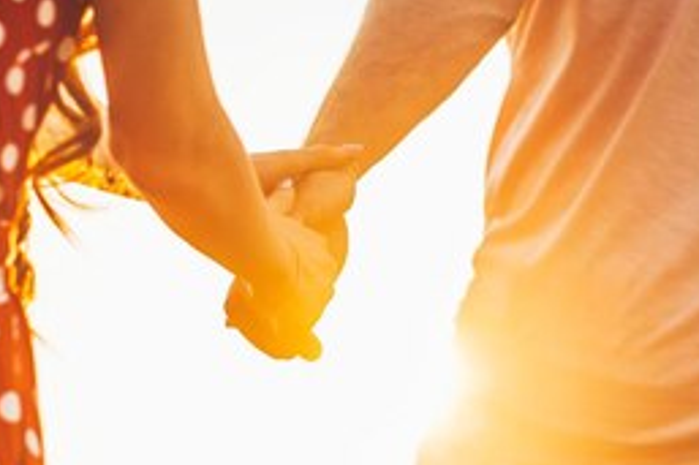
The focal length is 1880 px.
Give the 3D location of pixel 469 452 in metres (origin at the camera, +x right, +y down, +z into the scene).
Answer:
(0.15, 0.29, 2.43)

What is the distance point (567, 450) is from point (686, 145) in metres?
0.40

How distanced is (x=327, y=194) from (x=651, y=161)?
0.40 m

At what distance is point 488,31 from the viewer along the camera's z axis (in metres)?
2.41

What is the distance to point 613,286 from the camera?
2322 mm

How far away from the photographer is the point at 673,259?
2.31 m

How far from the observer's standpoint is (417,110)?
249 centimetres

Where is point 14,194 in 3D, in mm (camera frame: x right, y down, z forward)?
(-281, -32, 1571)

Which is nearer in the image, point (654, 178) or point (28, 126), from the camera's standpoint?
point (28, 126)

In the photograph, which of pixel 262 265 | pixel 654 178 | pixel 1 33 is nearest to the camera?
pixel 1 33

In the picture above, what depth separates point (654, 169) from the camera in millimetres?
2328

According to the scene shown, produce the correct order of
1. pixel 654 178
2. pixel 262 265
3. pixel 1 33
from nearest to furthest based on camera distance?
pixel 1 33 → pixel 262 265 → pixel 654 178

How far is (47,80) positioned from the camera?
161 cm

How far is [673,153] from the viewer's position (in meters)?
2.33

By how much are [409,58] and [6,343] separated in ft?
3.38

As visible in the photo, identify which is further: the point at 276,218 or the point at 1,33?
the point at 276,218

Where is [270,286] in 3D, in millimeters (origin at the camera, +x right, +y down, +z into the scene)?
(-79, 54, 1874)

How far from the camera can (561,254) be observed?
2.35 metres

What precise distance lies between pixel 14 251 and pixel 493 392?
0.92 m

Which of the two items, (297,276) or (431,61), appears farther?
(431,61)

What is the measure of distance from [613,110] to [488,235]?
251 millimetres

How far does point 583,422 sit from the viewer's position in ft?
7.64

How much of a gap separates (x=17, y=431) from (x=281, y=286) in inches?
16.7
